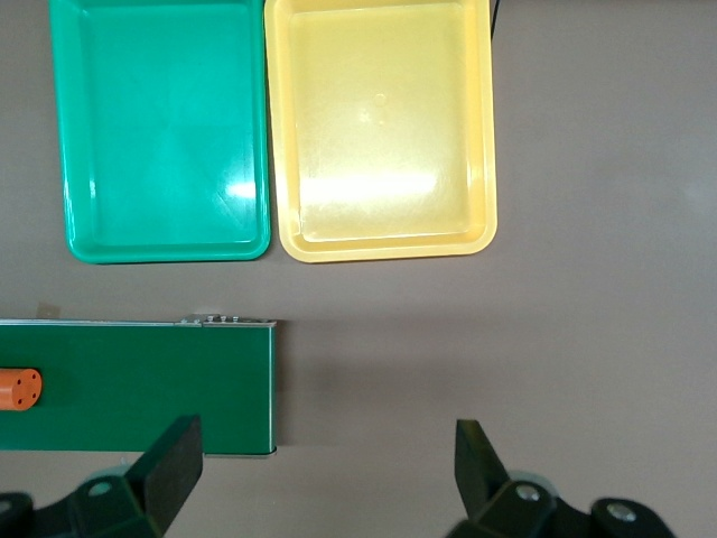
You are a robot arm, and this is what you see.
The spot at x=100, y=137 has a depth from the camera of 54.5 centimetres.
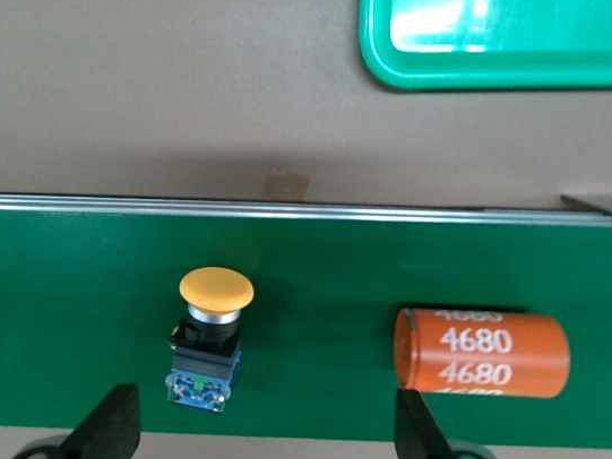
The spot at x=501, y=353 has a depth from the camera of 22.7 centimetres.
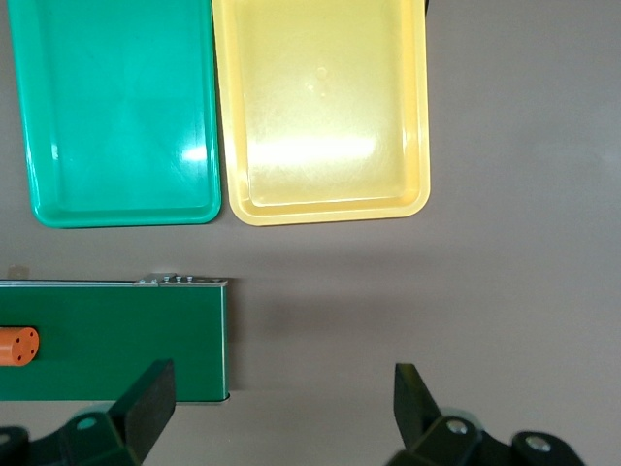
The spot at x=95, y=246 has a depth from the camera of 52.4 centimetres.
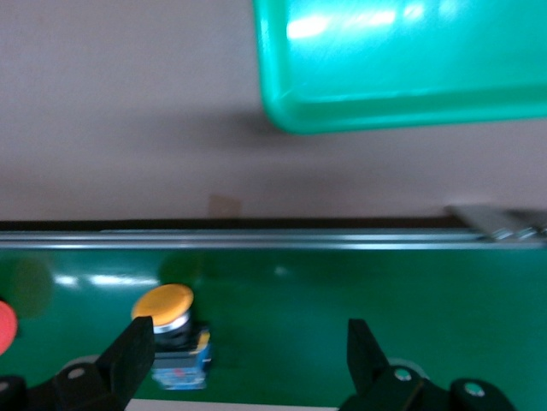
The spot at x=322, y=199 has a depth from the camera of 28.1 centimetres.
